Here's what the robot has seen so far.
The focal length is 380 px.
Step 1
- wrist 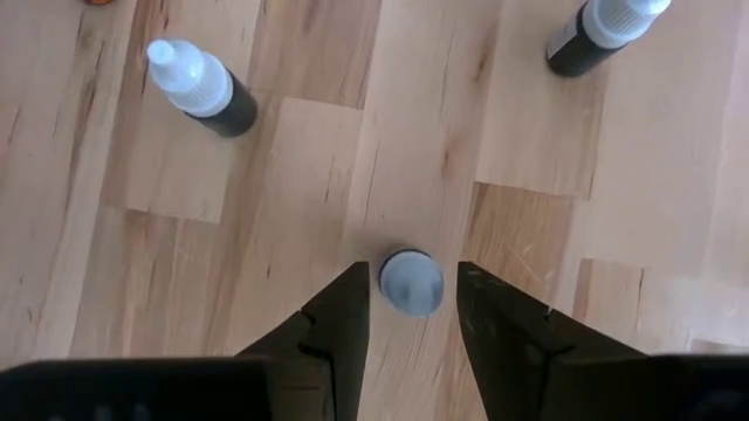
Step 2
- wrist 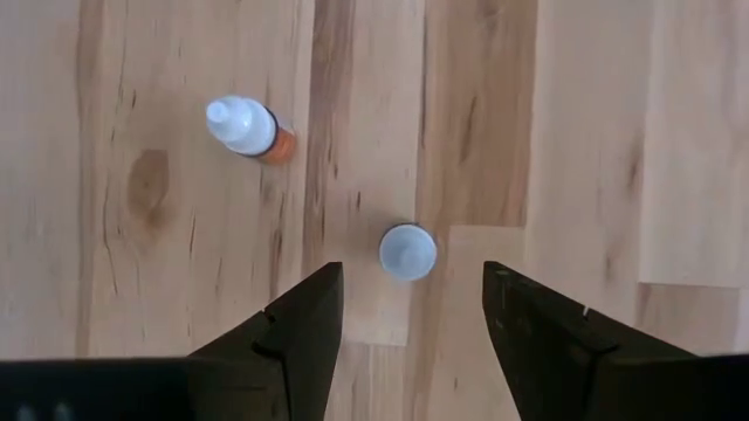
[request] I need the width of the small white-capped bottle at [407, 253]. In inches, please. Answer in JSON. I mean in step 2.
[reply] {"result_in": 0.7}
